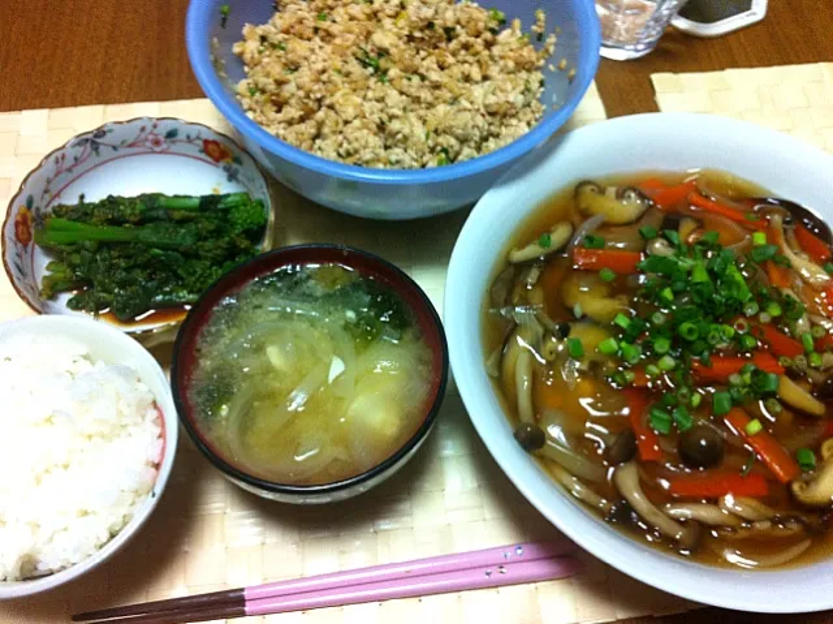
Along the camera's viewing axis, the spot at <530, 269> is 44.8 cm out.
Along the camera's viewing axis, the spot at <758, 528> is 39.4 cm out.
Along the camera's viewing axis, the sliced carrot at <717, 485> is 40.2 cm out.
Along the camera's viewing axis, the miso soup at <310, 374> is 40.8 cm out.
